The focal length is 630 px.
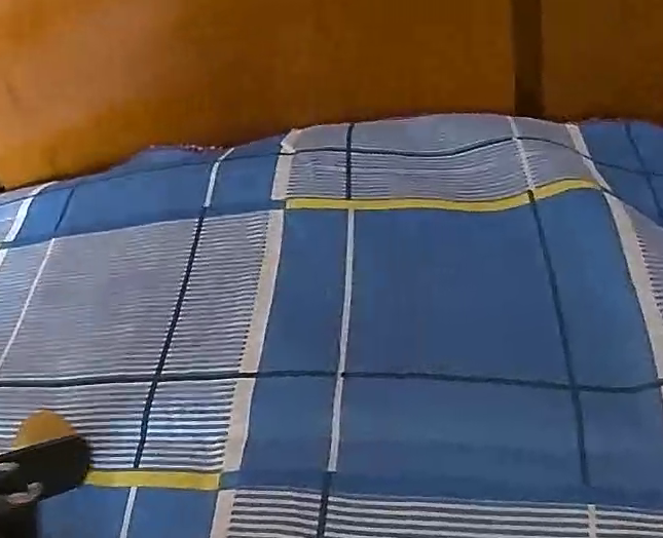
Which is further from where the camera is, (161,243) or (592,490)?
(161,243)

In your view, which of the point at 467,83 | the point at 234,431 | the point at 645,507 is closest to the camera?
the point at 645,507

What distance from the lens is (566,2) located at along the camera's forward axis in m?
0.33

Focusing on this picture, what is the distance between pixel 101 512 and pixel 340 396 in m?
0.10

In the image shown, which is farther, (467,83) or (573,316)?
(467,83)

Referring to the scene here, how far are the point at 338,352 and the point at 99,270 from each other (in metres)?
0.14

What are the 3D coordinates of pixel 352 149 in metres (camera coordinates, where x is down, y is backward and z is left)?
(-0.069, -0.360, -0.013)

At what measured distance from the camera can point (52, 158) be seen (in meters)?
0.42

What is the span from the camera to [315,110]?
397mm

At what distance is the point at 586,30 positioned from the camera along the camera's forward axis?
34.3 cm

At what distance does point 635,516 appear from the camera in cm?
19.2

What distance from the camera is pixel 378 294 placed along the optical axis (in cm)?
27.8

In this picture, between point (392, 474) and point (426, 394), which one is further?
point (426, 394)

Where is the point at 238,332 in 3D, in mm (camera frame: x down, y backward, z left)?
(28, -273, 40)

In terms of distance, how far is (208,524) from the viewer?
0.21m

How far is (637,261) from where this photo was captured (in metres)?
0.26

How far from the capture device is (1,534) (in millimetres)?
125

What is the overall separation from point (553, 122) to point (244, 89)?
0.615 ft

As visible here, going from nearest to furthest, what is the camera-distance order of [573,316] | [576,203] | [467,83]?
[573,316] → [576,203] → [467,83]

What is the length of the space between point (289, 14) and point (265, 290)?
174 mm

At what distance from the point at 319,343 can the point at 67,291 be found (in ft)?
0.47

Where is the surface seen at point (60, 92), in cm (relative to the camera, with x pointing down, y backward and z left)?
(-12.7, -38.5, 16.9)

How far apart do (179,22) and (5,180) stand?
19.0 centimetres
